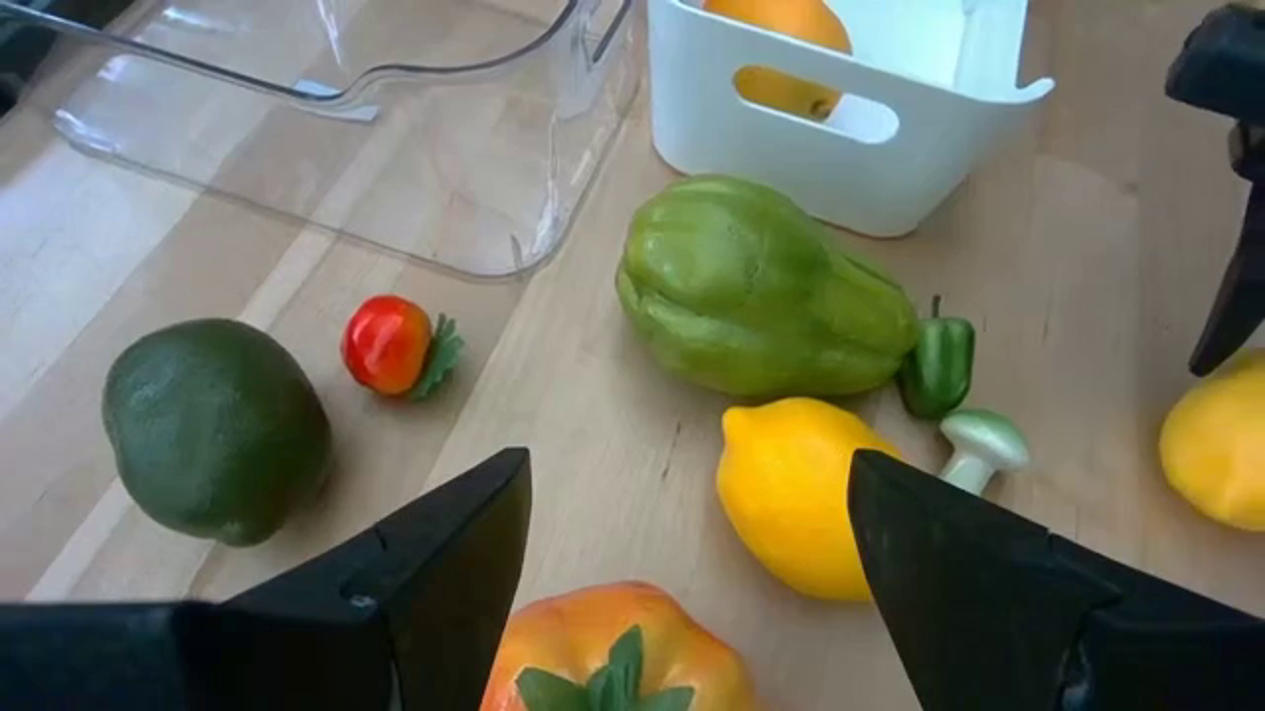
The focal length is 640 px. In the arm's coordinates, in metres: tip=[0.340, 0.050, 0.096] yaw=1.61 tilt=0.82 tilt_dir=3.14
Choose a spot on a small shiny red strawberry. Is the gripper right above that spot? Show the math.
Small shiny red strawberry: at (388, 344)
Where the gripper would land: (656, 575)
Gap right in the image ≈ -0.087 m
Gap up in the image ≈ 0.066 m
Image right, in the arm's axes = (cos(yaw), sin(yaw)) = (cos(1.61), sin(1.61)) = (-0.039, 0.999)
Image up, in the arm's axes = (-sin(yaw), cos(yaw)) = (-0.999, -0.039)
Move = gap right × image right + gap up × image up = -0.087 × (-0.039, 0.999) + 0.066 × (-0.999, -0.039) = (-0.063, -0.089) m
New position = tip + move = (0.340, 0.050) + (-0.063, -0.089) = (0.277, -0.039) m
Distance to move = √((-0.063)² + (-0.089)²) = 0.109 m
Lined up (within 0.02 m)? 0.109 ≥ 0.02, so no
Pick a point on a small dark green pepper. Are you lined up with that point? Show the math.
Small dark green pepper: at (939, 364)
Where the gripper would land: (656, 575)
Gap right in the image ≈ 0.097 m
Gap up in the image ≈ 0.066 m
Image right, in the arm's axes = (cos(yaw), sin(yaw)) = (cos(1.61), sin(1.61)) = (-0.039, 0.999)
Image up, in the arm's axes = (-sin(yaw), cos(yaw)) = (-0.999, -0.039)
Move = gap right × image right + gap up × image up = 0.097 × (-0.039, 0.999) + 0.066 × (-0.999, -0.039) = (-0.070, 0.094) m
New position = tip + move = (0.340, 0.050) + (-0.070, 0.094) = (0.270, 0.144) m
Distance to move = √((-0.070)² + 0.094²) = 0.117 m
Lined up (within 0.02 m)? 0.117 ≥ 0.02, so no
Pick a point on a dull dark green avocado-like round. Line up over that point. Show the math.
Dull dark green avocado-like round: at (214, 429)
Where the gripper would land: (656, 575)
Gap right in the image ≈ -0.123 m
Gap up in the image ≈ 0.030 m
Image right, in the arm's axes = (cos(yaw), sin(yaw)) = (cos(1.61), sin(1.61)) = (-0.039, 0.999)
Image up, in the arm's axes = (-sin(yaw), cos(yaw)) = (-0.999, -0.039)
Move = gap right × image right + gap up × image up = -0.123 × (-0.039, 0.999) + 0.030 × (-0.999, -0.039) = (-0.025, -0.124) m
New position = tip + move = (0.340, 0.050) + (-0.025, -0.124) = (0.315, -0.074) m
Distance to move = √((-0.025)² + (-0.124)²) = 0.126 m
Lined up before the move (within 0.02 m)? 0.126 ≥ 0.02, so no
